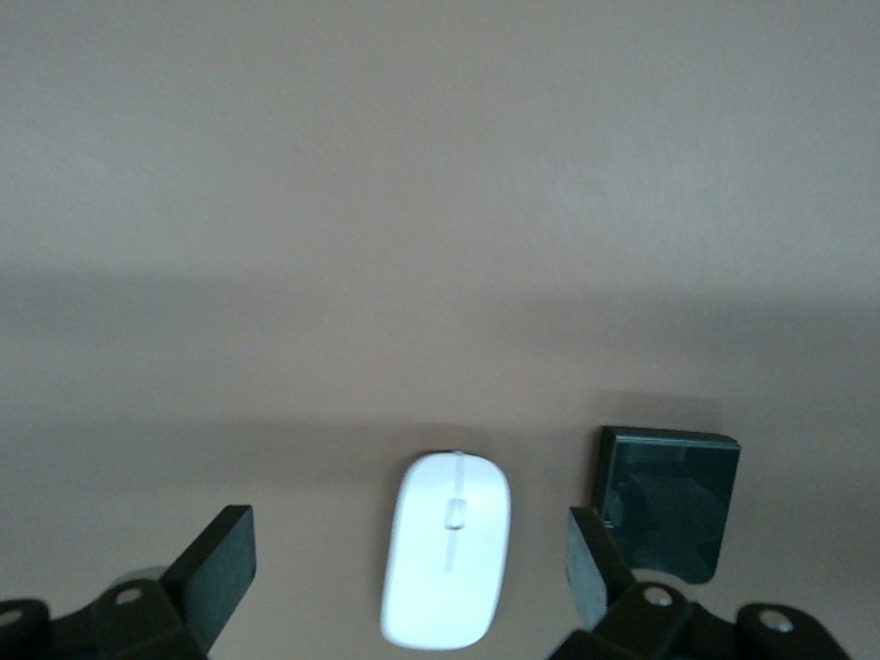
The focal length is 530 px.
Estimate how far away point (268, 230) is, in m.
0.25
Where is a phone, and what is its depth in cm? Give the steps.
Position in the image: (667, 502)
Edges: (647, 569), (672, 431)
Size in the image = √((672 − 647)² + (569 − 431)²) = 140 px
Physical size ≈ 7.2 cm
Distance = focal length × physical size ÷ size in the image = 530 × 7.2 ÷ 140 = 27.3 cm
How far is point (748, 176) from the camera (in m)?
0.27
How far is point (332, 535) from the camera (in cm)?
27.8
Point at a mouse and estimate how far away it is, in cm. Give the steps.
Position in the image: (446, 549)
Edges: (390, 543), (505, 560)
Size in the image = √((505 − 390)² + (560 − 543)²) = 116 px
Physical size ≈ 5.8 cm
Distance = focal length × physical size ÷ size in the image = 530 × 5.8 ÷ 116 = 26.5 cm
